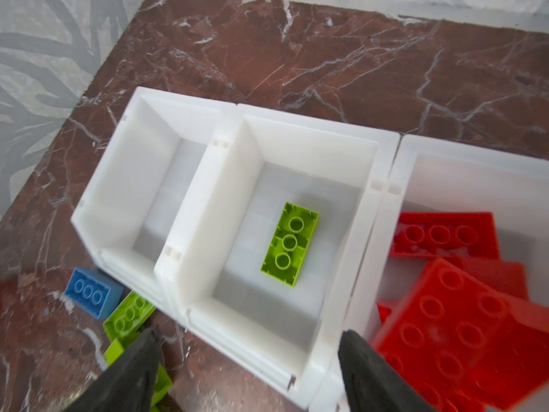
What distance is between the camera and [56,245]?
0.962 ft

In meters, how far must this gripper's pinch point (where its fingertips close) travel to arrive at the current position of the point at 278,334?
0.13

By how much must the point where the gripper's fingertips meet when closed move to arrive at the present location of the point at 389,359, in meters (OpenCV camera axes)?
(0.068, 0.019, 0.027)

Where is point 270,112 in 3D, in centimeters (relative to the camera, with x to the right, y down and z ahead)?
(-0.5, -6.7, 17.9)

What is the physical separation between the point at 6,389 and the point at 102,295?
19.5 cm

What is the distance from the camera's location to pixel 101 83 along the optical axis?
0.36 m

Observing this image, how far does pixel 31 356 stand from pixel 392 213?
1.408 ft

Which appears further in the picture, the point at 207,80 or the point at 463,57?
the point at 207,80

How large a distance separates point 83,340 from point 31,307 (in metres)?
0.11

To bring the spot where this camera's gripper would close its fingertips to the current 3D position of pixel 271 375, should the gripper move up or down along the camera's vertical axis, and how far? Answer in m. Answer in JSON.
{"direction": "down", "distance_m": 0.064}

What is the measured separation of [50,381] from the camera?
0.793ft

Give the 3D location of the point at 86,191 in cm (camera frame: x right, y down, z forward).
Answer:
(-18.2, -1.4, 20.3)

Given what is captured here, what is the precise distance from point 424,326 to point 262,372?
0.368 feet

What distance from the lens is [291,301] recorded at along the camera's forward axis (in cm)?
21.4

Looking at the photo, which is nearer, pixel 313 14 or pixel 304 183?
pixel 304 183

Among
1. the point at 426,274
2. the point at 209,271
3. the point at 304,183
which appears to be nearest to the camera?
the point at 426,274

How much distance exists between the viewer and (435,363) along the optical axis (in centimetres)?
11.6

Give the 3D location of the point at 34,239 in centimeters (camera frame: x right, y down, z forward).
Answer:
(-36.2, 4.7, 30.5)

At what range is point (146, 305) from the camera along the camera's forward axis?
23.3 cm

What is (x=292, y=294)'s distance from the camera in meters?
0.21

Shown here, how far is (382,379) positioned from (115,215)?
0.856ft

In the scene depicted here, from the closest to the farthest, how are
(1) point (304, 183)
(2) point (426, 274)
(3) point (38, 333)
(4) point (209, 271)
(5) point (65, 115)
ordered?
(2) point (426, 274)
(4) point (209, 271)
(1) point (304, 183)
(3) point (38, 333)
(5) point (65, 115)

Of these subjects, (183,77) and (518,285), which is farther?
(183,77)

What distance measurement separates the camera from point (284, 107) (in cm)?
27.4

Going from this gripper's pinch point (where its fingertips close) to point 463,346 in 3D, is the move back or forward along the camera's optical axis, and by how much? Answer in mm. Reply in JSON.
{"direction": "forward", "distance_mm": 24}

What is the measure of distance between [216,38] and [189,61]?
49 millimetres

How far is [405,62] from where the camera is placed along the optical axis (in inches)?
10.14
